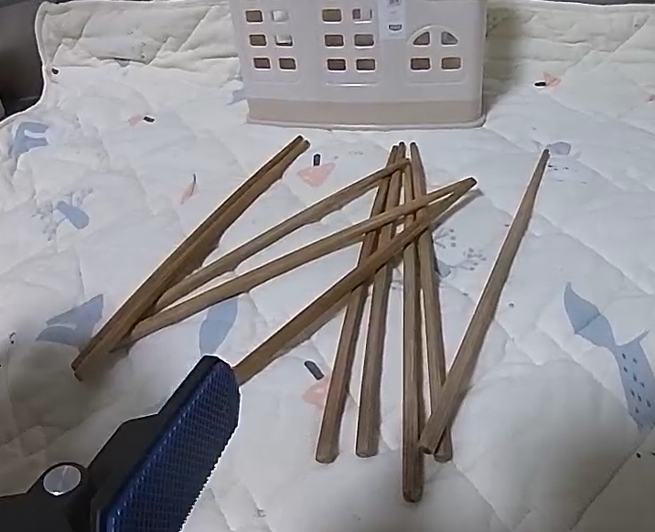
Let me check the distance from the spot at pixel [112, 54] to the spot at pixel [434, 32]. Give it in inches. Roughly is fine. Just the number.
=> 14
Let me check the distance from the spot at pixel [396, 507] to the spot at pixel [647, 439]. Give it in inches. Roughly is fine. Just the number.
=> 4
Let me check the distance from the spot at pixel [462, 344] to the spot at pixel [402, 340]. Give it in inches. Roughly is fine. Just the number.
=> 1
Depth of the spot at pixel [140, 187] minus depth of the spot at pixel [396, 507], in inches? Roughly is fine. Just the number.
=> 8
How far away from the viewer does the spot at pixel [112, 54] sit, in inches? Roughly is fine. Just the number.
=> 21
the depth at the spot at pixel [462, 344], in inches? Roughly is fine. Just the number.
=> 10
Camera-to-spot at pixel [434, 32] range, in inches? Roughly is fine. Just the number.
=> 14
